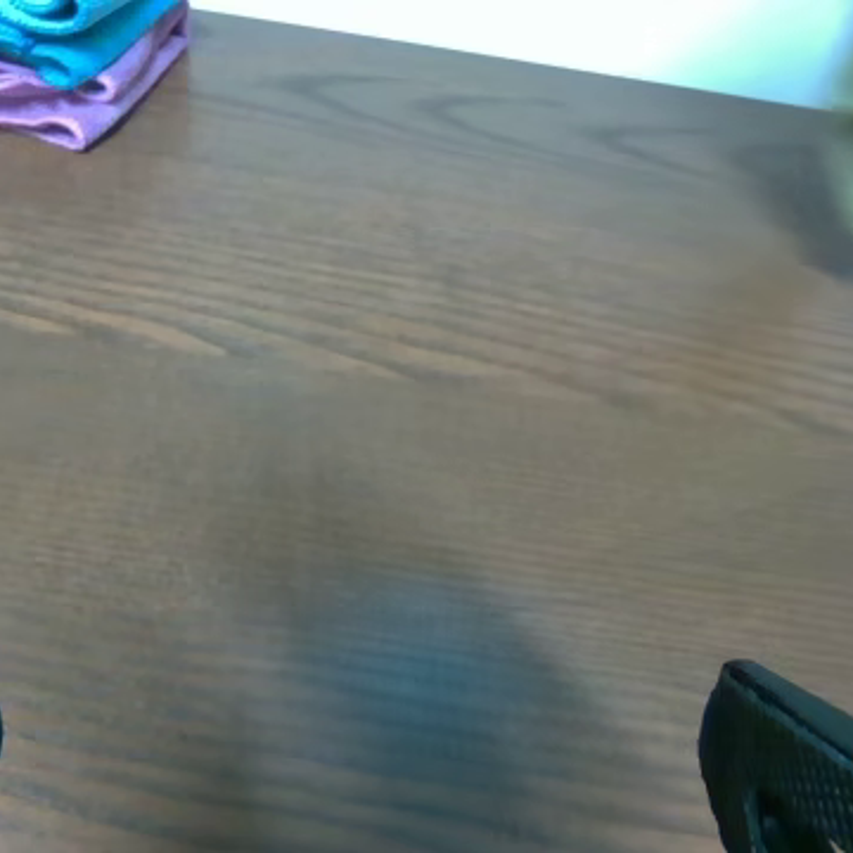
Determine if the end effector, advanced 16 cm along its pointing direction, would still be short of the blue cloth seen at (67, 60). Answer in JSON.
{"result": true}
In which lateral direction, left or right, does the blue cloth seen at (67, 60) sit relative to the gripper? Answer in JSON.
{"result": "left"}
